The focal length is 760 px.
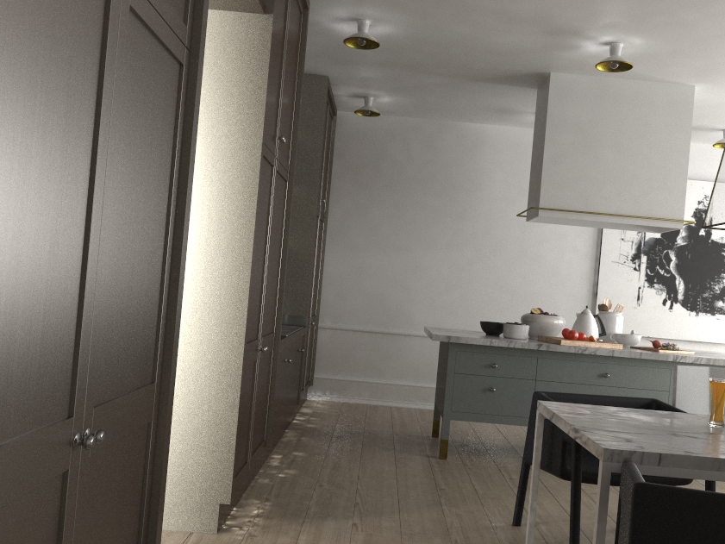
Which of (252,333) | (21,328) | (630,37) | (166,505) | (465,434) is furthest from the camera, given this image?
(465,434)

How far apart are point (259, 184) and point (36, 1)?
5.82 ft

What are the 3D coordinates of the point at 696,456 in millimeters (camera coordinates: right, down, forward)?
(903, 498, 2023)

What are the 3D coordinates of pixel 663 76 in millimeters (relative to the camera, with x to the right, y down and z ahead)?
(1810, -1178, 4548)

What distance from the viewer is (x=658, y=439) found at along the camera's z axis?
224 centimetres

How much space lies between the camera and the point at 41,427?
1.23 m

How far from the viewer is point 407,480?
151 inches

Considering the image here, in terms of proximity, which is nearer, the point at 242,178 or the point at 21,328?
the point at 21,328

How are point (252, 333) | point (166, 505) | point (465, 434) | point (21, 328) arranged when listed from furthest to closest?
point (465, 434) → point (252, 333) → point (166, 505) → point (21, 328)

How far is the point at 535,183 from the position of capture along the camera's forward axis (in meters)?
4.85

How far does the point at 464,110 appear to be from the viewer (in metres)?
5.89

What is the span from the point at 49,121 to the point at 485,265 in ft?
17.4

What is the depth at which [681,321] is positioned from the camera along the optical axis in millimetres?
6167

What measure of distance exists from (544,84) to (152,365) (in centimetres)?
376

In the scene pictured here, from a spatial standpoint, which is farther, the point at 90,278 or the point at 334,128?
the point at 334,128

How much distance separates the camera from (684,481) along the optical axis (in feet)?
9.47

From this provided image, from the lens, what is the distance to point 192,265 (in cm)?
286

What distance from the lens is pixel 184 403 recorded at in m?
2.85

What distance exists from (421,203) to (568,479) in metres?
3.73

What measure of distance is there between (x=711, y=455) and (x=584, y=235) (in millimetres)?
4362

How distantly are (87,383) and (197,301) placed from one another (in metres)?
1.48

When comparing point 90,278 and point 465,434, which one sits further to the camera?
point 465,434

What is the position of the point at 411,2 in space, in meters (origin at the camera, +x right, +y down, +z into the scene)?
(0.24, -1.33, 3.78)
